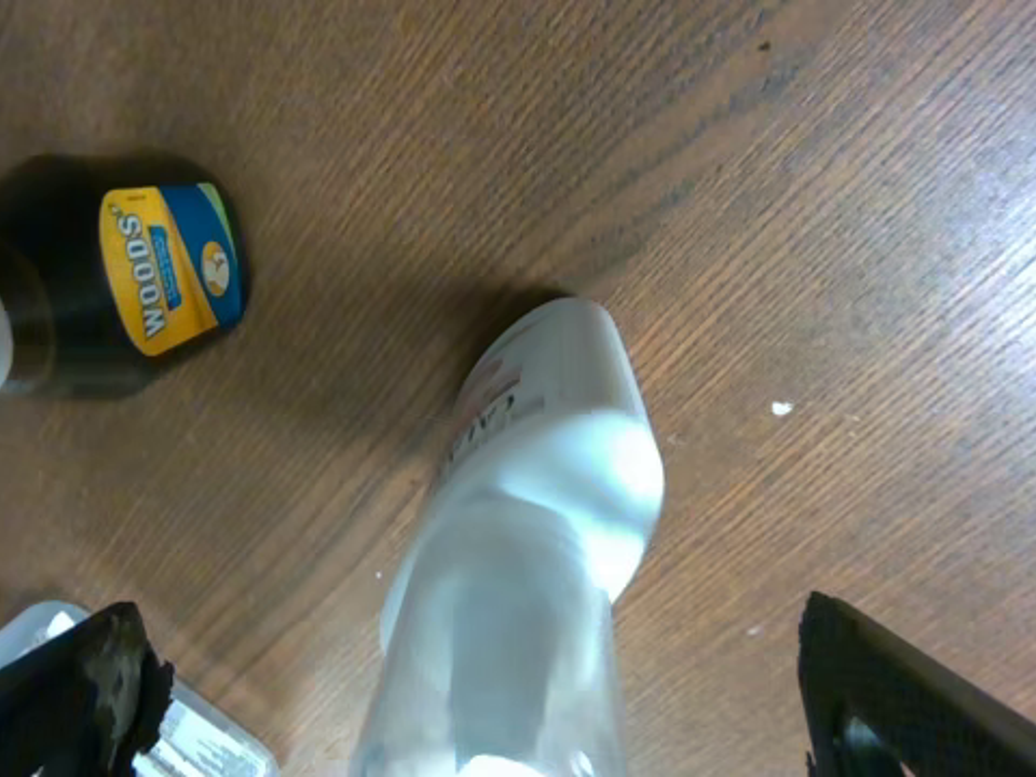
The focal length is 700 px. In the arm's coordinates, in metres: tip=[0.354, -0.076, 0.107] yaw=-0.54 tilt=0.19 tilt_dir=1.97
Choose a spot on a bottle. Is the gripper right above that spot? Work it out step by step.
Bottle: pixel (516, 564)
Going straight down, the gripper lands at: (445, 642)
Offset right in the image ≈ 0.009 m
Offset up in the image ≈ 0.010 m
Image right, in the arm's axes = (cos(yaw), sin(yaw)) = (cos(-0.54), sin(-0.54)) = (0.858, -0.514)
Image up, in the arm's axes = (-sin(yaw), cos(yaw)) = (0.514, 0.858)
Move = offset right * image right + offset up * image up = 0.009 * (0.858, -0.514) + 0.010 * (0.514, 0.858) = (0.013, 0.004) m
Goal = tip + move = (0.354, -0.076) + (0.013, 0.004) = (0.367, -0.072) m
Distance to move = sqrt(0.013^2 + 0.004^2) = 0.014 m
Lined up (within 0.02 m)? 0.014 < 0.02, so yes
